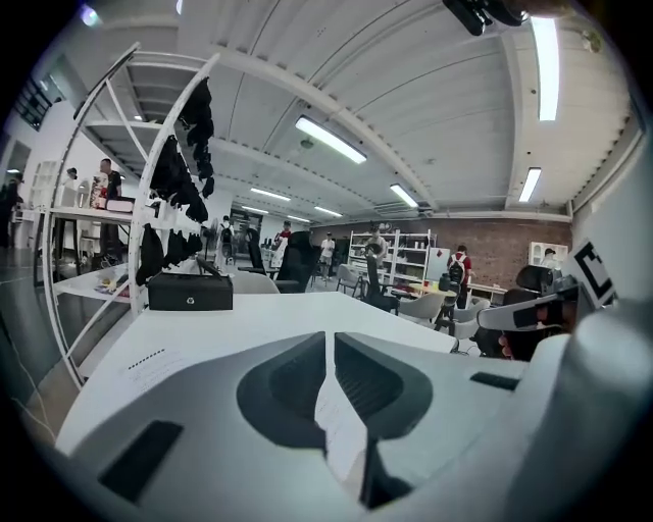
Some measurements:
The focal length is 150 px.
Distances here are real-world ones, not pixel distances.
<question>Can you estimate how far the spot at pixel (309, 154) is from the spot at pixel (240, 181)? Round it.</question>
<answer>8 ft</answer>
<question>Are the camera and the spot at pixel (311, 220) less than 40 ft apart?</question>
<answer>yep</answer>
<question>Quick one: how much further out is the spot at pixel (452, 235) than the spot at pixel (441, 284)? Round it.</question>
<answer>6 ft</answer>
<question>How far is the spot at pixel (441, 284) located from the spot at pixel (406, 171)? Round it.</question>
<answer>7 ft</answer>
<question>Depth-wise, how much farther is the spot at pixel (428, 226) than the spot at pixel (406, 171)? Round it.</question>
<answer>5 ft</answer>
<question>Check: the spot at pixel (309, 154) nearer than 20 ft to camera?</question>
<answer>yep</answer>
